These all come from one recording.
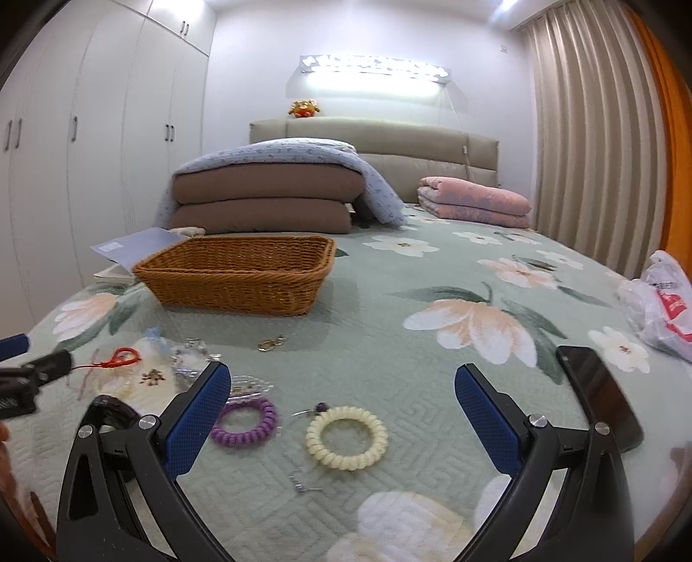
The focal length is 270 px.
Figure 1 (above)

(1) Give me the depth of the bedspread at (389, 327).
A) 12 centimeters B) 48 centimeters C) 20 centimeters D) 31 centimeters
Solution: D)
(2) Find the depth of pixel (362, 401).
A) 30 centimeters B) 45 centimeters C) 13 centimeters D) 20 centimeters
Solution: D)
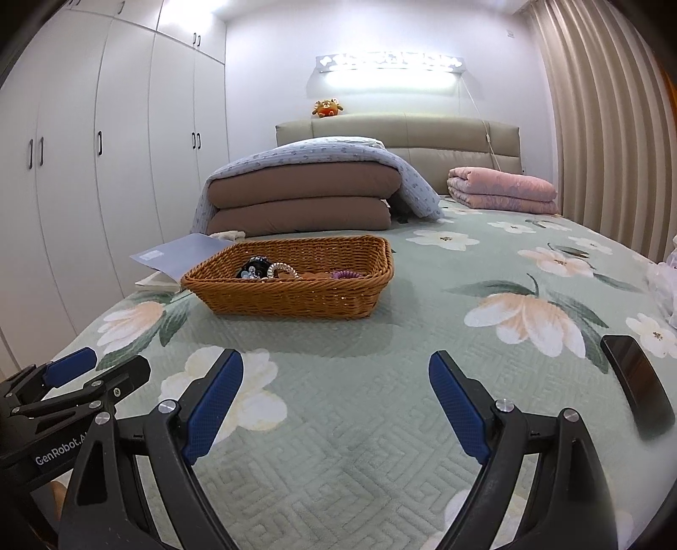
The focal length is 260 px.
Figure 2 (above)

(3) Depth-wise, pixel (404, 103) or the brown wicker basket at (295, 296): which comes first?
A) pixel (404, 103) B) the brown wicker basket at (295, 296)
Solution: B)
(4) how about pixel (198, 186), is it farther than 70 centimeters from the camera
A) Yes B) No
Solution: A)
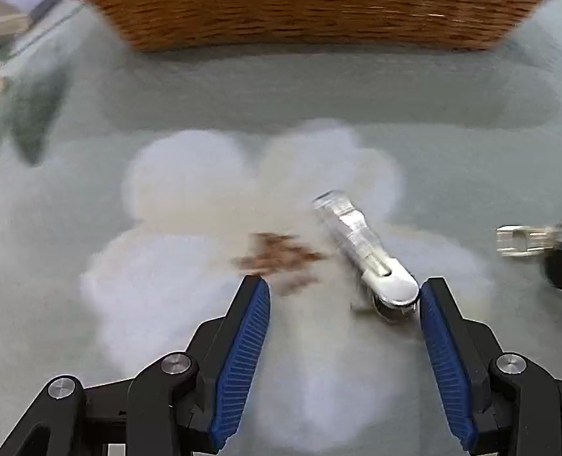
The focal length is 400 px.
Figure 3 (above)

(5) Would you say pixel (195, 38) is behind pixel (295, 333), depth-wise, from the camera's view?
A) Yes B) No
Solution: A)
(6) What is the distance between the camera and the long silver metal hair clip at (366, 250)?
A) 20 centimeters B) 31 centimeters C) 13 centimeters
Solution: C)
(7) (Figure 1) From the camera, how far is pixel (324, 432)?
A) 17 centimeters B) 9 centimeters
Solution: A)
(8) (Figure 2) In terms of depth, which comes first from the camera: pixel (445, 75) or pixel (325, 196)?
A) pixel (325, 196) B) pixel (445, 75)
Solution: A)
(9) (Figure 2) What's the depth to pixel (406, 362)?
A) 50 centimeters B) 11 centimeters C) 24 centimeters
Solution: C)
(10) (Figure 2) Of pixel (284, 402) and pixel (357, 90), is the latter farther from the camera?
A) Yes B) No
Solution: A)
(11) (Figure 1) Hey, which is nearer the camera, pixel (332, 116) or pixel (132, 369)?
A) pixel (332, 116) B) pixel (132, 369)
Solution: B)
